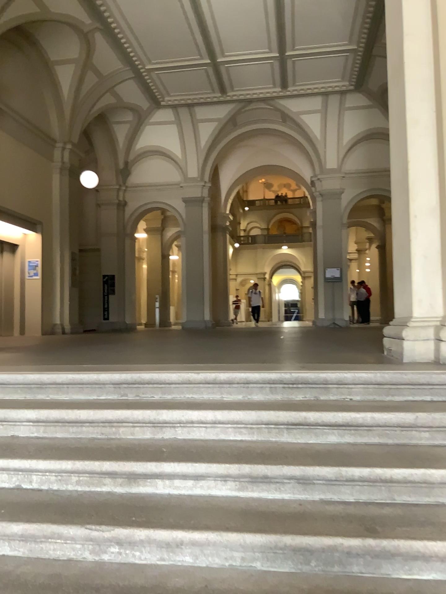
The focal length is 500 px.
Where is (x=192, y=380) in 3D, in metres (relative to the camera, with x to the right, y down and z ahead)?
(-0.16, 0.49, 2.73)

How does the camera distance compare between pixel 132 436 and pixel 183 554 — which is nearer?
pixel 183 554

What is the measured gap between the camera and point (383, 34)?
12.6 feet

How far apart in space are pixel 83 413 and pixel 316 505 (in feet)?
4.08

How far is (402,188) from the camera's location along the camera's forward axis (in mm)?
3244

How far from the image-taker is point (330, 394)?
8.25ft

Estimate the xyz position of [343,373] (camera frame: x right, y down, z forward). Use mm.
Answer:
(634, 433, 2592)

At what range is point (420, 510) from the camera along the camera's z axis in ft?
6.12

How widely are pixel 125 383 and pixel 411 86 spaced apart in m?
2.61

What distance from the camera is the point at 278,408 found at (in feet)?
8.33

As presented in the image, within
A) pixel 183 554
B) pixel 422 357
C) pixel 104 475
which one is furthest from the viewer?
pixel 422 357

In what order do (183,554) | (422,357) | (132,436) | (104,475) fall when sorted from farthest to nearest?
(422,357)
(132,436)
(104,475)
(183,554)

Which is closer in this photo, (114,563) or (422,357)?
(114,563)

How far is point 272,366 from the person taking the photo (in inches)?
114

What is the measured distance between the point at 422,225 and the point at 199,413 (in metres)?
1.87

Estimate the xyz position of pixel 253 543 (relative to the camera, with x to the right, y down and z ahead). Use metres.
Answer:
(0.11, 0.88, 1.74)

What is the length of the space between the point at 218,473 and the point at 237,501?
0.15m

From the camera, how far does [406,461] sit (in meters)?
2.06

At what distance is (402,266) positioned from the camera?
321 centimetres

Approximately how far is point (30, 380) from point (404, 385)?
1.97m

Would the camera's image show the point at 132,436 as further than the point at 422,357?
No

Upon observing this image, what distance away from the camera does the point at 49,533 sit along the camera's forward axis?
1.84m

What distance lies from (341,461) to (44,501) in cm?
122
